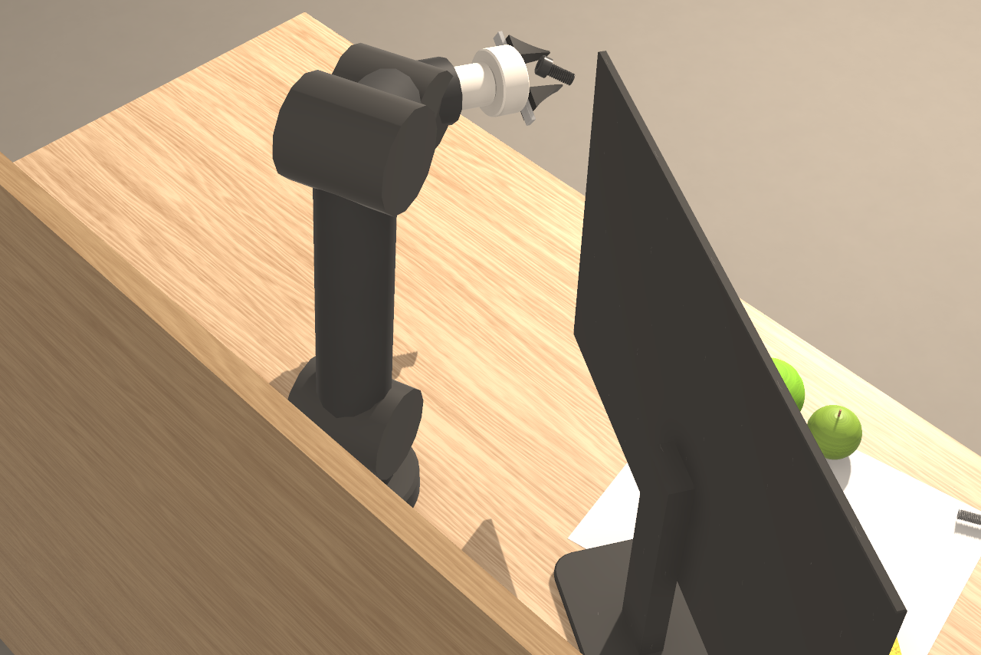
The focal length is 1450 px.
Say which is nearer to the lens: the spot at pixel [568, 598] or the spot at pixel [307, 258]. the spot at pixel [568, 598]
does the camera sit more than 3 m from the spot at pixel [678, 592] no
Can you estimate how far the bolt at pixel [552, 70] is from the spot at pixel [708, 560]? ~0.69 m
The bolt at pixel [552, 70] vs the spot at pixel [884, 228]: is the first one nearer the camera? yes
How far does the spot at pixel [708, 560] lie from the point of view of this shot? ~1.27 m
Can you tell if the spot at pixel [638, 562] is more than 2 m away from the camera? no
